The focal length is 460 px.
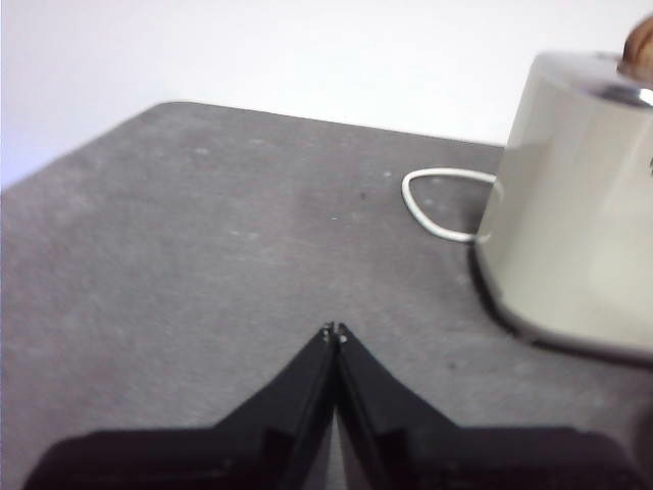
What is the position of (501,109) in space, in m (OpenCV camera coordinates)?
(0.270, -0.220, 0.752)

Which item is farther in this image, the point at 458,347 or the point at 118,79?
the point at 118,79

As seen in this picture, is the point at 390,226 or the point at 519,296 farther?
the point at 390,226

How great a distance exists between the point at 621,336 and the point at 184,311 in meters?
0.30

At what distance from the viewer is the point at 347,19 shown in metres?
0.70

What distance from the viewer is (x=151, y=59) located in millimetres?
750

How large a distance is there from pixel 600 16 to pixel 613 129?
538 millimetres

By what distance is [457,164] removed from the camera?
2.207ft

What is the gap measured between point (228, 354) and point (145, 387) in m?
0.05

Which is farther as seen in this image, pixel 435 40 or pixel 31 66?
pixel 31 66

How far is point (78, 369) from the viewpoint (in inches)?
10.95

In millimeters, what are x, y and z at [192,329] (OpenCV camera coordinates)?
(-97, 57, 318)

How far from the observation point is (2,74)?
0.77m

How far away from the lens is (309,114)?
30.64 inches

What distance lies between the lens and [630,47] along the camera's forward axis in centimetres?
32.7

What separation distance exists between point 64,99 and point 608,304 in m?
0.85

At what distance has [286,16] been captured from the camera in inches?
27.72
